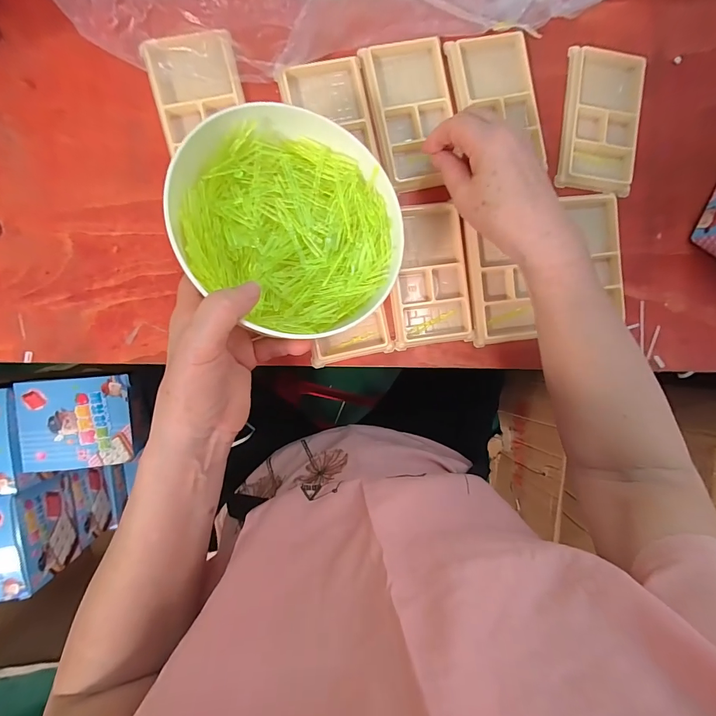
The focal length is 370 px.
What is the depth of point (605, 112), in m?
0.370
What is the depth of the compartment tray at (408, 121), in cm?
36.3
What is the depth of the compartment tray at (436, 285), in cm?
37.1
